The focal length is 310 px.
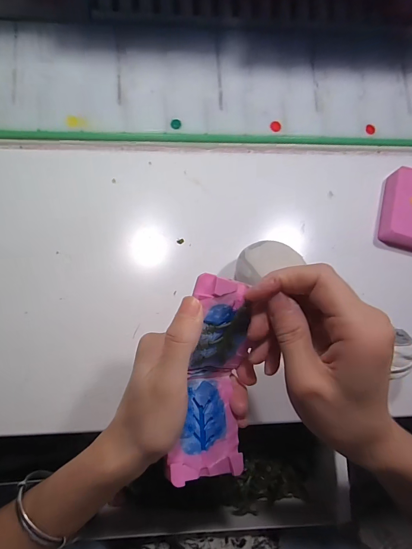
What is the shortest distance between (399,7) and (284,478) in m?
0.527

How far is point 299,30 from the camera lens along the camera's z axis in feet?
1.242

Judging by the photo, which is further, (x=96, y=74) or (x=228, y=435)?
(x=96, y=74)

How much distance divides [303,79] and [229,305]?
0.895ft

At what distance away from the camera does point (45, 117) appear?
29.5 cm

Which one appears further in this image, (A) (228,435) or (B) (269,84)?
(B) (269,84)

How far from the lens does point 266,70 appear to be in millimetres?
351

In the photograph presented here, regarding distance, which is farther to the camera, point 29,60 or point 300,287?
point 29,60

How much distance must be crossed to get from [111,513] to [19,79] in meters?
0.446

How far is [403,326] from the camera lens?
26.07 inches

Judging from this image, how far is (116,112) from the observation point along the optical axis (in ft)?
1.009

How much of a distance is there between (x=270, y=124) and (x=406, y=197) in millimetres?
143

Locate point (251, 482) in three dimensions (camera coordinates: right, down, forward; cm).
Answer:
(4.8, 22.9, 31.2)

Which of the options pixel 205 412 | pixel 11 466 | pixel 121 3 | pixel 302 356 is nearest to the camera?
pixel 302 356

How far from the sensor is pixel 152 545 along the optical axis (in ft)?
0.891

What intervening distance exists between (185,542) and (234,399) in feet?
0.618

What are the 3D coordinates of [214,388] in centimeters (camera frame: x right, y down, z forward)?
(0.5, 8.3, 21.2)

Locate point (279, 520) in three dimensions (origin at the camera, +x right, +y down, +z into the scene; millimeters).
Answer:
(75, 257, 293)

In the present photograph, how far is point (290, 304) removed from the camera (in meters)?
0.181

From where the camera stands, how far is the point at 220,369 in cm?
21.7

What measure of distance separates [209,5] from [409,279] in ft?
1.731

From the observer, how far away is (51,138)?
296mm

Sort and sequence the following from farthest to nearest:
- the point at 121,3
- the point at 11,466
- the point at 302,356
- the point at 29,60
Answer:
the point at 121,3 > the point at 29,60 > the point at 11,466 > the point at 302,356
